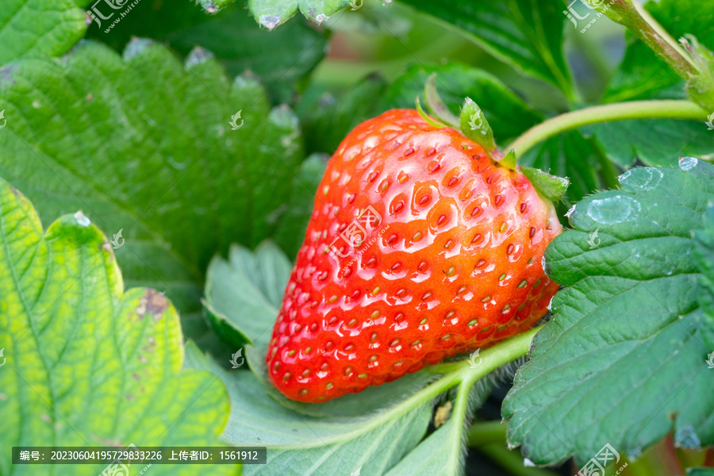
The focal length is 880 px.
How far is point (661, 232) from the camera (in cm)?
11.2
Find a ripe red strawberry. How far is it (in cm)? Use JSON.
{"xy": [408, 259], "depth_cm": 11.8}
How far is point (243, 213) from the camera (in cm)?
16.2
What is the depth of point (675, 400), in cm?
10.2
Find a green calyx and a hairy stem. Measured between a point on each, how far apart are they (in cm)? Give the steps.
Green calyx: at (483, 136), depth ≈ 11.9 cm
Hairy stem: at (604, 117), depth ≈ 12.7 cm
Gap across the image ≈ 1.9 cm
Depth gap = 12.7 − 11.9 = 0.8 cm
Straight-line distance = √(gap across the image² + depth gap²) = √(1.9² + 0.8²) = 2.1 cm
